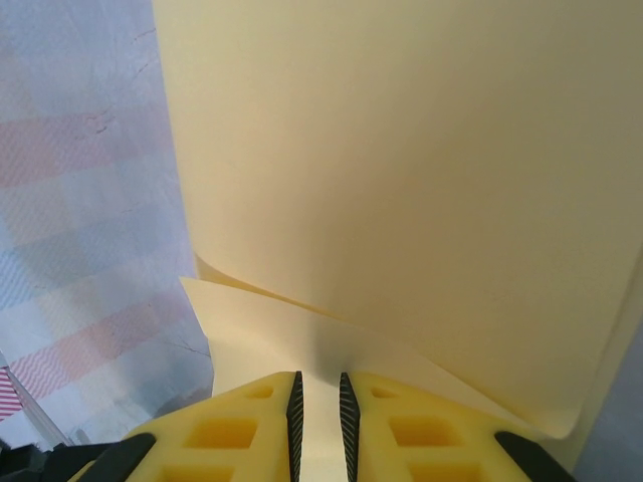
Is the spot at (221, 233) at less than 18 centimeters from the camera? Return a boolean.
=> True
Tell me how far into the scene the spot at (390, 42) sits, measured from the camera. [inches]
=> From the lens, the spot at (390, 42) is about 2.4 inches away.
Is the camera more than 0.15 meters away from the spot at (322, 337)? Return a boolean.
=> False
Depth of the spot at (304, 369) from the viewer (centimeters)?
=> In camera coordinates, the spot at (304, 369) has a depth of 10.2 centimeters.
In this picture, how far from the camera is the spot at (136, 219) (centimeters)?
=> The depth of the spot at (136, 219) is 13.4 centimeters.
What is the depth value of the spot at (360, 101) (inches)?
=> From where the picture was taken, the spot at (360, 101) is about 2.7 inches away.
